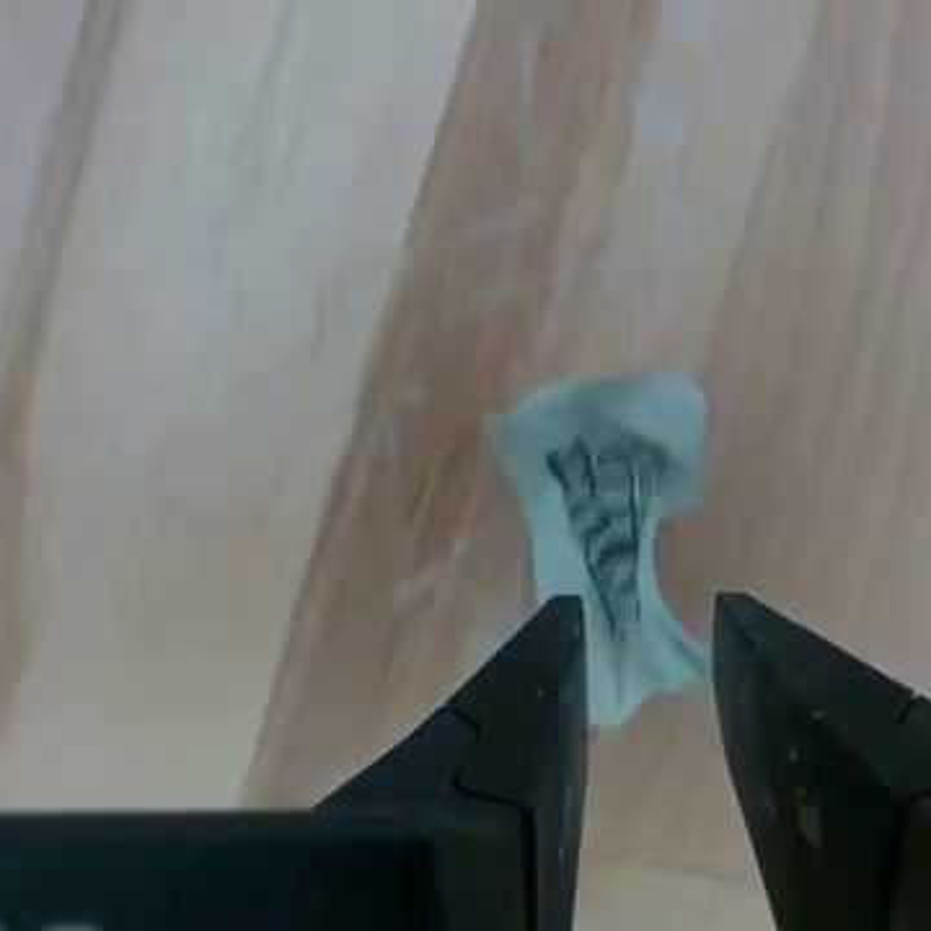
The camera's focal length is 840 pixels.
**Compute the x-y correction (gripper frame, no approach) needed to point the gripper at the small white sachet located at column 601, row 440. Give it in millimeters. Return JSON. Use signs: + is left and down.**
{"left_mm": 5, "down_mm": -15}

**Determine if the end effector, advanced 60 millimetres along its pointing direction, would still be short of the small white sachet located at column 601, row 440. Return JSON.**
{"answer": false}

